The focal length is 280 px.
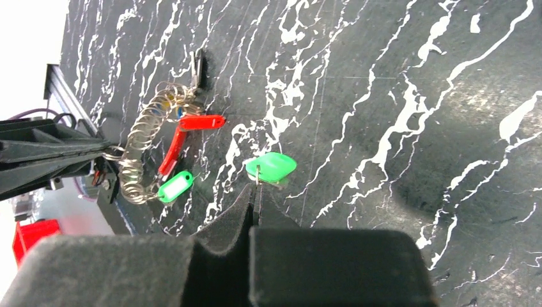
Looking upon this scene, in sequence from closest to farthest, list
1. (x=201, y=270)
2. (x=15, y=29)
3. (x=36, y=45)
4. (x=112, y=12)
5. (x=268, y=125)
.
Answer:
(x=201, y=270) → (x=268, y=125) → (x=112, y=12) → (x=15, y=29) → (x=36, y=45)

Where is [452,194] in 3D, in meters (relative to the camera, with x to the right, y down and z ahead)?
(0.122, 0.025, 0.185)

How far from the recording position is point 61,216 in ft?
2.299

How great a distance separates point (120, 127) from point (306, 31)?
1.219 feet

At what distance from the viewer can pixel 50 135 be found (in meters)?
0.267

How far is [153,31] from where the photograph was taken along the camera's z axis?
39.1cm

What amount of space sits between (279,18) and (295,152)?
127 millimetres

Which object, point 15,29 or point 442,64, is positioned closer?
point 442,64

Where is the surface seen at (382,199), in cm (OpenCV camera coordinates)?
(8.6, 3.3, 21.3)

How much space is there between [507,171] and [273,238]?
0.642ft

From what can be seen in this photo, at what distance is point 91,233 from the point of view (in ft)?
1.910

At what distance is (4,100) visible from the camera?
0.639 meters

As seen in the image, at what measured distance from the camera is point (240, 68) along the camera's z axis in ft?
0.966

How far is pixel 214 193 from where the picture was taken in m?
0.332

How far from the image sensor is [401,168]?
20.4cm

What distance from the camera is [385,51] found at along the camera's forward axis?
0.674 ft

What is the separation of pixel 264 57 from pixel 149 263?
0.267 meters

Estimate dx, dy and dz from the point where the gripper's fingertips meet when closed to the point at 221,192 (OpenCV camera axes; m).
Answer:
(-0.051, 0.024, 0.175)

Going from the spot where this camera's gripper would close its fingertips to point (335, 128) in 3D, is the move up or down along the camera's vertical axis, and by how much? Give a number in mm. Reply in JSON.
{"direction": "up", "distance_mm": 41}

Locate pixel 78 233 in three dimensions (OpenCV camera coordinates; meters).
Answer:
(-0.442, 0.176, 0.630)

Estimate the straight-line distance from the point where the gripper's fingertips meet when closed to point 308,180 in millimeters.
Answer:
111

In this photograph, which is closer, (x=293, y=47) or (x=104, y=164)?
(x=293, y=47)

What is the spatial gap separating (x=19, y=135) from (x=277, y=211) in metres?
0.292

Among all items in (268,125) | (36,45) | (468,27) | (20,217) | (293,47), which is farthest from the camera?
(20,217)

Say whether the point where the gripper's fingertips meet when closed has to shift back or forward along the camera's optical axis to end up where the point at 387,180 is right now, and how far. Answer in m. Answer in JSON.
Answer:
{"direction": "forward", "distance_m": 0.060}

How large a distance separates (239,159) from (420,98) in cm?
18.3
